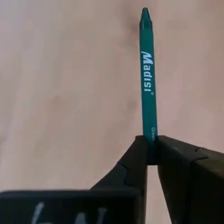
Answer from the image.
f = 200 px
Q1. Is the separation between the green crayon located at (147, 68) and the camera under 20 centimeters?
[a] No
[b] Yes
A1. [b] Yes

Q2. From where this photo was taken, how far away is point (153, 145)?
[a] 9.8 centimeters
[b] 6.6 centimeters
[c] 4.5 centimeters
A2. [a] 9.8 centimeters

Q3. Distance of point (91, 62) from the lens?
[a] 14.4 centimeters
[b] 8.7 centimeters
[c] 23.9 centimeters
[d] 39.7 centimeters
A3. [c] 23.9 centimeters

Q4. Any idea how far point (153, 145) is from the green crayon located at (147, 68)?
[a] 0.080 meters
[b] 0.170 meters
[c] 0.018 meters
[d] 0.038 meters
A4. [d] 0.038 meters

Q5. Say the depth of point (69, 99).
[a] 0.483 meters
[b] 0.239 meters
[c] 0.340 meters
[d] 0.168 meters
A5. [b] 0.239 meters

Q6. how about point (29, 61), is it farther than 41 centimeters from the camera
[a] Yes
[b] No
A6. [b] No

